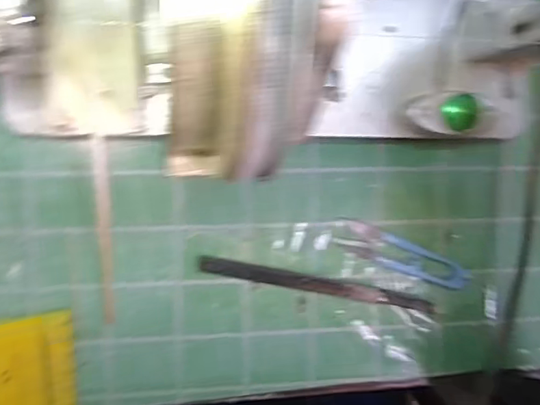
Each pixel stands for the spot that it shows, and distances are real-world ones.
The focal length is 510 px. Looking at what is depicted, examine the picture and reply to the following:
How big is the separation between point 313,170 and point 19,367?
0.771 ft

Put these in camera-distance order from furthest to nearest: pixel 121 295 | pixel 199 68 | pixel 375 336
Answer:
1. pixel 375 336
2. pixel 121 295
3. pixel 199 68

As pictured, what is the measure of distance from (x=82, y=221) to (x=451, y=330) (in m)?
0.28

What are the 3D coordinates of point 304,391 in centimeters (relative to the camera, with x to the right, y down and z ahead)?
(2.3, 13.9, 38.3)

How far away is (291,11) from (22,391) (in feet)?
0.98

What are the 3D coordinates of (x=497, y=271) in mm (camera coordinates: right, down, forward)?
(165, 50, 392)

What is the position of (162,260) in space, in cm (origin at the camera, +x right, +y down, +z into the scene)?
(-7.5, 4.0, 34.6)

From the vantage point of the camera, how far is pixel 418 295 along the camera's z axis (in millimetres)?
378

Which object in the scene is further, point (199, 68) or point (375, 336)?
point (375, 336)

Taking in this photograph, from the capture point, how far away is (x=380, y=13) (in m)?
0.34

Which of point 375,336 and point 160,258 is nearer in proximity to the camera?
point 160,258

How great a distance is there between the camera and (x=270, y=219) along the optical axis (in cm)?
36.3

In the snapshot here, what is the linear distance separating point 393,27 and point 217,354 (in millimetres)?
254

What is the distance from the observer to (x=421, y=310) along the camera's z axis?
0.38 meters

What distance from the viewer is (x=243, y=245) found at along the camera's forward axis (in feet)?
1.19

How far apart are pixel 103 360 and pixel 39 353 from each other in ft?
0.14

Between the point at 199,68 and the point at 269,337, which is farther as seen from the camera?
the point at 269,337

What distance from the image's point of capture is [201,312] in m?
0.36

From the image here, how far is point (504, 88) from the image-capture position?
0.36 m

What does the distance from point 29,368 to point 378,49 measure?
309 millimetres

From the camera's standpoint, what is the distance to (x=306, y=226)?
1.200 ft

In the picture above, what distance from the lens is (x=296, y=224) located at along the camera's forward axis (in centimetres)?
36.5

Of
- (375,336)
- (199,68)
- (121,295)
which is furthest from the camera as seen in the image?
(375,336)
